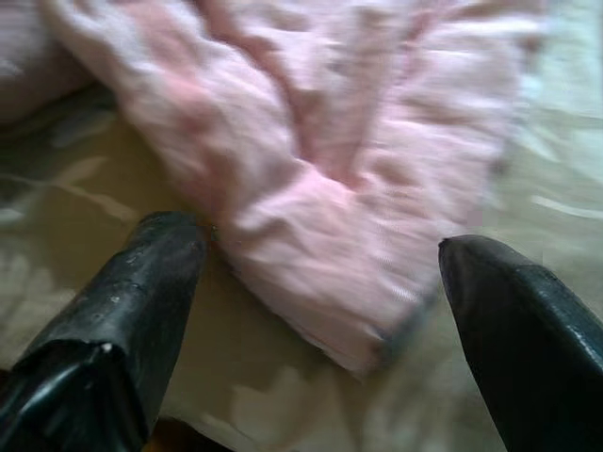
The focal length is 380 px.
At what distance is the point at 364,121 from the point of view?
12.6cm

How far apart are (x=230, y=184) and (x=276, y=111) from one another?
2.6 cm

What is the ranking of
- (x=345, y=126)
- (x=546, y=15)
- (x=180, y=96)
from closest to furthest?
(x=180, y=96) → (x=345, y=126) → (x=546, y=15)

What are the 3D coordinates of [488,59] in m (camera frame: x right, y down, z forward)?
(0.072, -0.061, 0.141)

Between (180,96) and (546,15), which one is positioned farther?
(546,15)

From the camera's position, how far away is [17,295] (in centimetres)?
13.7

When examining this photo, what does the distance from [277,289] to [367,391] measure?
5.5 centimetres

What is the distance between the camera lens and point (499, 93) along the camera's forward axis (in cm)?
14.0

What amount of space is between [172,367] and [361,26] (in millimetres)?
122

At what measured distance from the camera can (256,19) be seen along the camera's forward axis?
11.6 cm

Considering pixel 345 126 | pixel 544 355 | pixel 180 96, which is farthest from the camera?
pixel 345 126

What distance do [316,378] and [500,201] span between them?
9.2 cm

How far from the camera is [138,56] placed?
10.3 cm

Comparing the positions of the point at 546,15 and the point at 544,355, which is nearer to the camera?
the point at 544,355

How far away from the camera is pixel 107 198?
0.133 meters

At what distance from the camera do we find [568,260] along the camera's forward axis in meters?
0.128

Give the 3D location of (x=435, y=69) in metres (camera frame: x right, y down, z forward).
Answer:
(0.050, -0.056, 0.136)

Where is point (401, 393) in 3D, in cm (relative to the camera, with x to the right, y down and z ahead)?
(3.6, 5.9, 12.9)

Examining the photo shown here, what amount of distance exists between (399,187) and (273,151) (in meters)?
0.043

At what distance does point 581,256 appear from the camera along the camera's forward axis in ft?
0.419

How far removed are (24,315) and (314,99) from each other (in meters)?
0.130

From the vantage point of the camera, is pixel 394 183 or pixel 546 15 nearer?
pixel 394 183

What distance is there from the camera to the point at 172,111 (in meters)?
0.102
